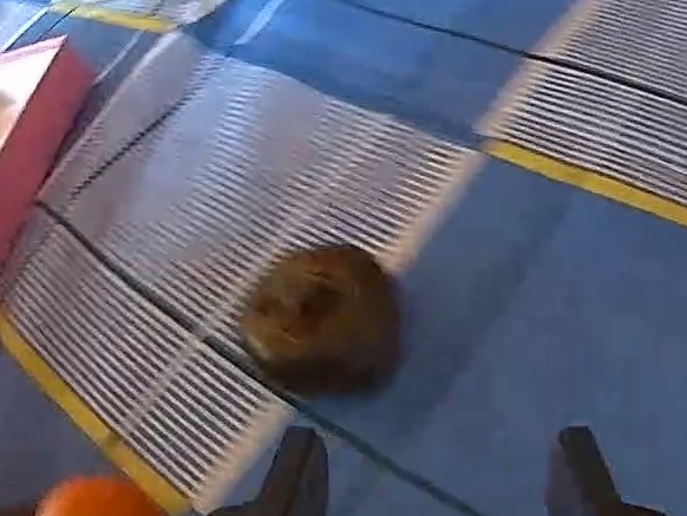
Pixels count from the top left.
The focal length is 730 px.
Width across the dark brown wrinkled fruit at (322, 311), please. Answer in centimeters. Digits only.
4.5
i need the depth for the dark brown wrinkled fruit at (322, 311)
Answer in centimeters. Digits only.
19.5
